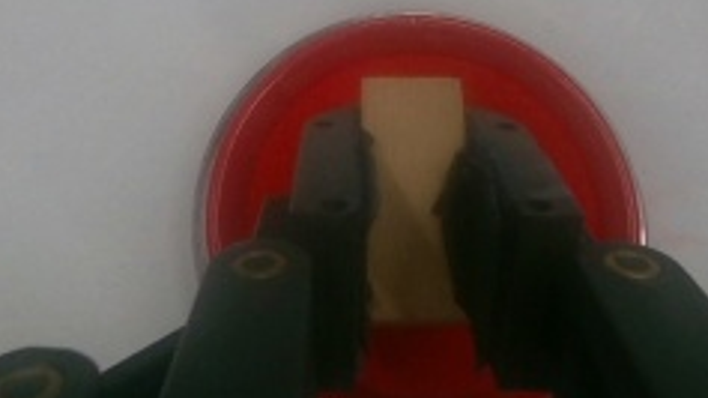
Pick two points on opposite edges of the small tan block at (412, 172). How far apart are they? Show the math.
Actual size ≈ 3.6 cm
Endpoints: (412, 79), (412, 324)
Size in pixels = 324 − 79 = 245 px
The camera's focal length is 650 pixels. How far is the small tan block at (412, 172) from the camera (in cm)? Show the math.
Depth = focal length × actual size / size in pixels = 650 × 3.6 / 245 = 9.6 cm
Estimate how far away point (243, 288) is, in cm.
6.8
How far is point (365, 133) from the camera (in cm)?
9.7
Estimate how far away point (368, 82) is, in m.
0.10
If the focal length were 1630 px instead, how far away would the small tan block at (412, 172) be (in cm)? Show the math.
Depth = focal length × actual size / size in pixels = 1630 × 3.6 / 245 = 24.0 cm
